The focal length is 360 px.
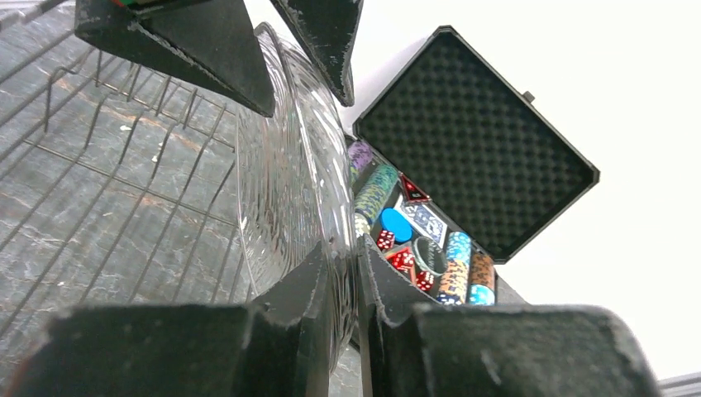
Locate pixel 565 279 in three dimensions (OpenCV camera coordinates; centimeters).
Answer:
(40.1, 14.7, 65.8)

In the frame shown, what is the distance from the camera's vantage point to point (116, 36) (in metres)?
0.098

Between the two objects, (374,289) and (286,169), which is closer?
(374,289)

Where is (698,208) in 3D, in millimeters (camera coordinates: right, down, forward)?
(521, 14, 528)

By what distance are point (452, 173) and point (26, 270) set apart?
1.696ft

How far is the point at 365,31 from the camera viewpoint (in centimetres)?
58.0

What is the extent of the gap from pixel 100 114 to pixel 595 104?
0.640 metres

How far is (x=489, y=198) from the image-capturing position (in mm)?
575

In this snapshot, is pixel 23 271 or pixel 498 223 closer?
pixel 23 271

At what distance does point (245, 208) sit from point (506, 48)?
478mm

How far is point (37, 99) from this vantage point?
0.351 m

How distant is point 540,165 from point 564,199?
0.223ft

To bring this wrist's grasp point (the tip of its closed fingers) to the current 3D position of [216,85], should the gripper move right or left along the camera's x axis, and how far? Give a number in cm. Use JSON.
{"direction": "left", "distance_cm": 4.6}

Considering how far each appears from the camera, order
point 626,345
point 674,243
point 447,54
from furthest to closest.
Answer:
point 674,243, point 447,54, point 626,345

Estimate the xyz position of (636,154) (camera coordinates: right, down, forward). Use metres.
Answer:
(0.425, -0.067, 0.523)

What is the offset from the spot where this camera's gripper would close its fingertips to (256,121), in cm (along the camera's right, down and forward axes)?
(-4.7, -5.8, 4.0)

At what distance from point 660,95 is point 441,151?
0.969 feet

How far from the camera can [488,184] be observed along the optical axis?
56.7cm

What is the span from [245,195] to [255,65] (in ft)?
0.284

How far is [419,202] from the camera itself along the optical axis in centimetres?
53.0

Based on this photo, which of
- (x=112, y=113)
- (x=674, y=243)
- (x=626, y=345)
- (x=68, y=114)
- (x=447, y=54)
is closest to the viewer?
(x=626, y=345)

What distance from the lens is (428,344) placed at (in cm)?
3.4

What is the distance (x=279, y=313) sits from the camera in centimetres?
7.2

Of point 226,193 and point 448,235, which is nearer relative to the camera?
point 226,193

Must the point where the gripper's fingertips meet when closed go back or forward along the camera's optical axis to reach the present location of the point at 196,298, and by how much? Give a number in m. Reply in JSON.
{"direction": "forward", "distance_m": 0.181}

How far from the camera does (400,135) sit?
0.561 metres

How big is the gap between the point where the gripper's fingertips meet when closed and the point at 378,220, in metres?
0.317
